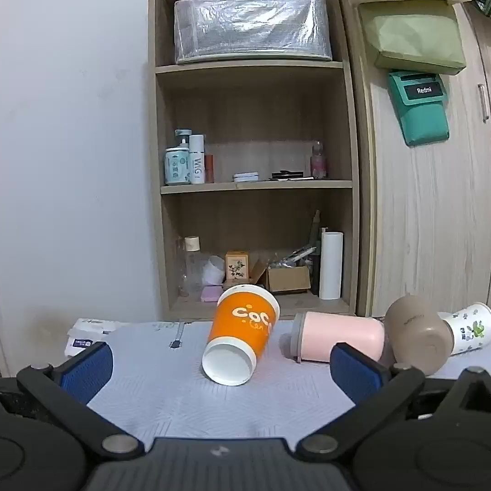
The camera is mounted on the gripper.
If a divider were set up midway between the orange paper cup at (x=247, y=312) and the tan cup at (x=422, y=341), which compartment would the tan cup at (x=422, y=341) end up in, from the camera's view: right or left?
Right.
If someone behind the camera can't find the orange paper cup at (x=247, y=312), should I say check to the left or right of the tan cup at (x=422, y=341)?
Left.
